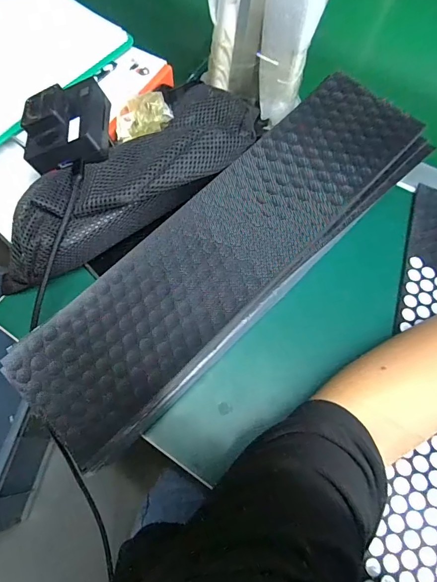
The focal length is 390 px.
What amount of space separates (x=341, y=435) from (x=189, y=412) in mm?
123

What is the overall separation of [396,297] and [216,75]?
0.942ft

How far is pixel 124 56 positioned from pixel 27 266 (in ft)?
0.902

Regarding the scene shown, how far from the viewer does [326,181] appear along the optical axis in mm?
367

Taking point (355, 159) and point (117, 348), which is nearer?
point (117, 348)

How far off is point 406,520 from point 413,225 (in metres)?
0.262

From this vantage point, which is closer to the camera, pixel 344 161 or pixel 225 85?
pixel 344 161

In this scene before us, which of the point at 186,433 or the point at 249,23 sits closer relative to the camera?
the point at 186,433

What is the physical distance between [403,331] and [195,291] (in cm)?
19.4

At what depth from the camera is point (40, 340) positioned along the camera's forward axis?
0.923 feet

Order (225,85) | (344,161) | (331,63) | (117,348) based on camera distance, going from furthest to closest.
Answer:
(331,63), (225,85), (344,161), (117,348)

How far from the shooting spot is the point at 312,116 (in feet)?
1.287

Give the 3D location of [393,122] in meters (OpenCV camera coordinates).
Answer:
(0.157, -0.157, 0.395)

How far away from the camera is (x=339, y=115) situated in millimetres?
395

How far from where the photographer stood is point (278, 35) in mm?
366

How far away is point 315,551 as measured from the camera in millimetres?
227

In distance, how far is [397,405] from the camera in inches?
14.01

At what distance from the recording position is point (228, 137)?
0.369 m

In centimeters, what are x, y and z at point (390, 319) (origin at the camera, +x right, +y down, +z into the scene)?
(15.0, 2.6, 38.1)

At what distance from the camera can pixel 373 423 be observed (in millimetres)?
348

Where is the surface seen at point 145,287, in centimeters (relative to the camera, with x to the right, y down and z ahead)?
(-6.1, -0.3, 31.3)

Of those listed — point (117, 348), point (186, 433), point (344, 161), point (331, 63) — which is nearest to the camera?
point (117, 348)

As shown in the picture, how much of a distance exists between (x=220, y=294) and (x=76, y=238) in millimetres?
131
